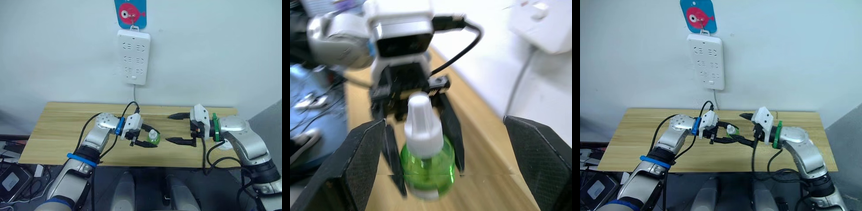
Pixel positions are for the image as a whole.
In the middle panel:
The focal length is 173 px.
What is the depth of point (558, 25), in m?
0.177
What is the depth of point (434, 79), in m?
0.165
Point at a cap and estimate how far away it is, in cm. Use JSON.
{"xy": [421, 120], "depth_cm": 10.5}
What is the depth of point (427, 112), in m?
0.104
